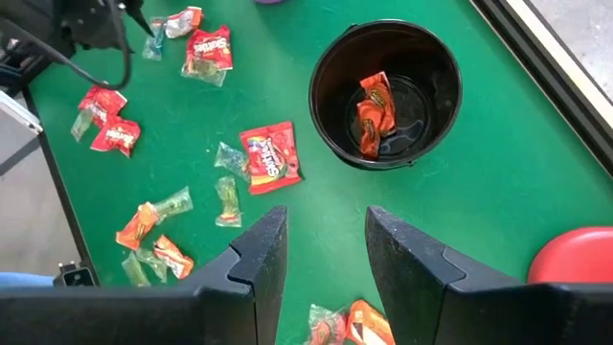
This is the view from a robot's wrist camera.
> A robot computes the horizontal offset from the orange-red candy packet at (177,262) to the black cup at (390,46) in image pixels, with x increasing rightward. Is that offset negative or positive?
Positive
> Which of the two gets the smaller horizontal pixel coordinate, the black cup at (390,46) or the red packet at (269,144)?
The red packet
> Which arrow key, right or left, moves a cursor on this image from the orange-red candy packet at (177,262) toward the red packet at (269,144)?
Right
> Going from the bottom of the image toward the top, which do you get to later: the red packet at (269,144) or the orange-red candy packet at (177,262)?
The red packet
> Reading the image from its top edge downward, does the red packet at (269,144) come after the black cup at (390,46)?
Yes
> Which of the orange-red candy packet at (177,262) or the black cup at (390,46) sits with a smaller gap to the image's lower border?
The orange-red candy packet
